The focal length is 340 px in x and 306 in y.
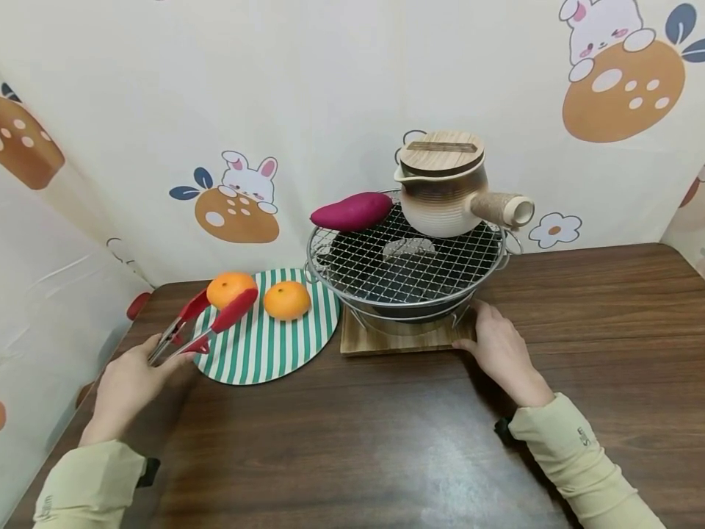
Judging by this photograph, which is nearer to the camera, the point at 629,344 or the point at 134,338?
the point at 629,344

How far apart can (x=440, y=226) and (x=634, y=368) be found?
13.75 inches

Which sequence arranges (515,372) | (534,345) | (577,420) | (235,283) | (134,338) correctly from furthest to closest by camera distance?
(134,338)
(235,283)
(534,345)
(515,372)
(577,420)

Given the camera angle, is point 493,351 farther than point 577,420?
Yes

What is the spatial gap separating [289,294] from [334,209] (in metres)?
0.193

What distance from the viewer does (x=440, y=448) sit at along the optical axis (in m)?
0.413

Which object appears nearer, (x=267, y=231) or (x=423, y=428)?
(x=423, y=428)

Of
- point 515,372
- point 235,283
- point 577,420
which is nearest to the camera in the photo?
point 577,420

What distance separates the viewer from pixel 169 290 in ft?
2.384

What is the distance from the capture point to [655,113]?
393 mm

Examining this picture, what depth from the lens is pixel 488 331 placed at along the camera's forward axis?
1.368ft

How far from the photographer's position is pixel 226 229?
602 millimetres

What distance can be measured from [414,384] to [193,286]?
0.513 m

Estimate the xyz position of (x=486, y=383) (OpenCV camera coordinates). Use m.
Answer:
(0.188, 0.186, 0.461)

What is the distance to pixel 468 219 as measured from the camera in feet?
1.307

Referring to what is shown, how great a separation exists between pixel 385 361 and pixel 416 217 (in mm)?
246

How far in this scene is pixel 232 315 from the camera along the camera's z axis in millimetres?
534

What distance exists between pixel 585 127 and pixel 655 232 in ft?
1.006

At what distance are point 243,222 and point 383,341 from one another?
312 millimetres

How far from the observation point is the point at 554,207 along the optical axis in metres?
0.538

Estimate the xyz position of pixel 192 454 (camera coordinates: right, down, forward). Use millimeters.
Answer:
(-205, 273, 470)

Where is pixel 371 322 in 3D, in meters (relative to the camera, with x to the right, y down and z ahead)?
(0.031, 0.100, 0.535)

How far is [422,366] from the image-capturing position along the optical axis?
0.497 metres
